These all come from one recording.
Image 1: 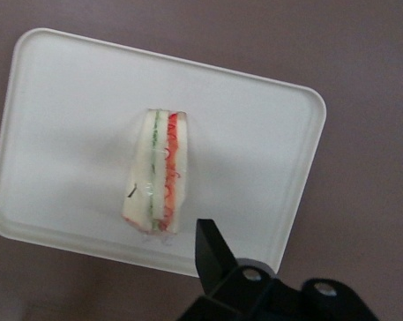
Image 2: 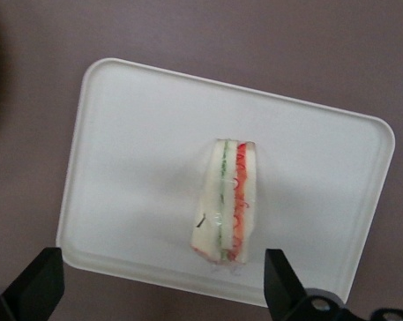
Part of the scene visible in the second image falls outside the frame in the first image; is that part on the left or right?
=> left
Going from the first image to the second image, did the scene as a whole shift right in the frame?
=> yes
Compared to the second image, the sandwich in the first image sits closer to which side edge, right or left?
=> left
